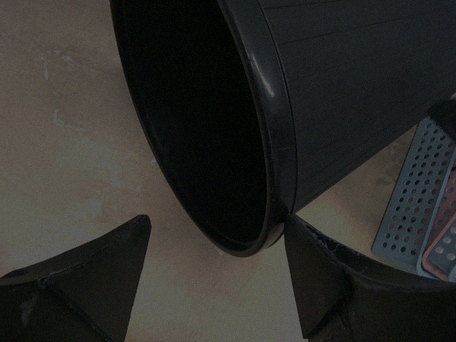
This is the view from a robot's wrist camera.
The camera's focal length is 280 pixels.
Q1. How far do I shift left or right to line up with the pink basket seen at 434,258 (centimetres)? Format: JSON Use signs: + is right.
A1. {"right_cm": 25.8}

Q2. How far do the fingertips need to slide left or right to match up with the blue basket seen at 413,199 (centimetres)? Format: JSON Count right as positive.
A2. {"right_cm": 27.2}

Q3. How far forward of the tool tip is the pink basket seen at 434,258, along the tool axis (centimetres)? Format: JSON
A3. {"answer_cm": 6.7}

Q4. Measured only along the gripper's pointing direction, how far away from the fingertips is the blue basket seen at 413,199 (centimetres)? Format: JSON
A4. {"answer_cm": 15.6}

